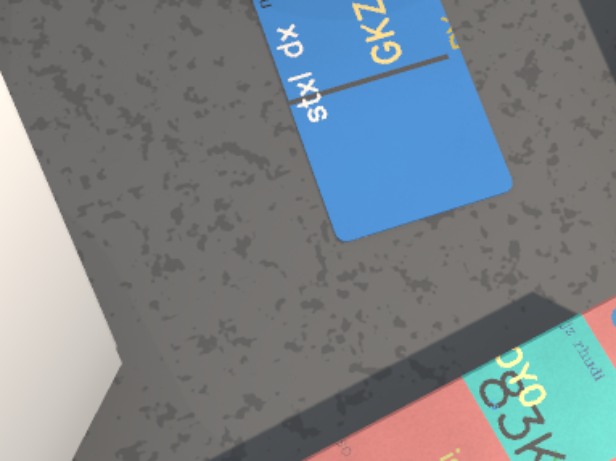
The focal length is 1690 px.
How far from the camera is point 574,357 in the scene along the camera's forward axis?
0.383 m

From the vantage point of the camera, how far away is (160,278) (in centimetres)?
48.1

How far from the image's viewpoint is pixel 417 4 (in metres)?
0.511

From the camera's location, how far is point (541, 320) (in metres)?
0.474

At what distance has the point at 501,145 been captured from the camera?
0.494m

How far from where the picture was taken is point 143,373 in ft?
1.546

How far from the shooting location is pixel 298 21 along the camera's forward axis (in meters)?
0.509

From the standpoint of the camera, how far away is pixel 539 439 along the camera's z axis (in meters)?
0.376

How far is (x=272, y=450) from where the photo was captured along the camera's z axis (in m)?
0.462

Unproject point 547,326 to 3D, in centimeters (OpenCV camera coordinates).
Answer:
(6.7, 2.7, 47.3)
